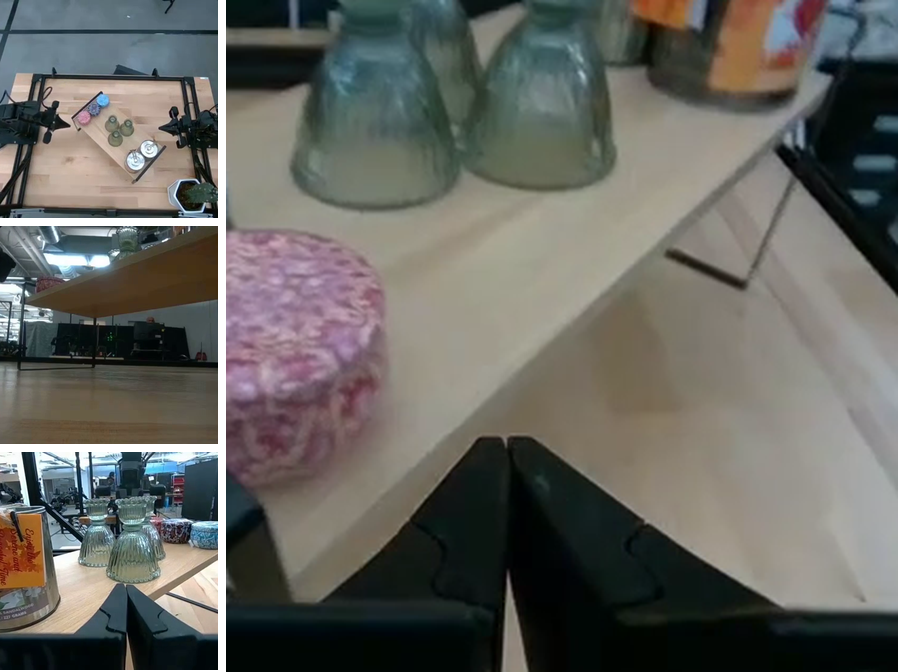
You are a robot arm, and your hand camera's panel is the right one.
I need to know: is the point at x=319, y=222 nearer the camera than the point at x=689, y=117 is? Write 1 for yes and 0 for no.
1
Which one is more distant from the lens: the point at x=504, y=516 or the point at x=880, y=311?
point at x=880, y=311
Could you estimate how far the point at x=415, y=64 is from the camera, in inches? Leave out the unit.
9.6
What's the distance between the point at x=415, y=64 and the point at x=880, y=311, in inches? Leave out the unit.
15.1
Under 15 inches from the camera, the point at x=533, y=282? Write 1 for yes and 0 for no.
1
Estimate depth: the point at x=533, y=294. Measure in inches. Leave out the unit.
8.8
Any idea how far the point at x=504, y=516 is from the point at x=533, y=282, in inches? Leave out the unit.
6.2
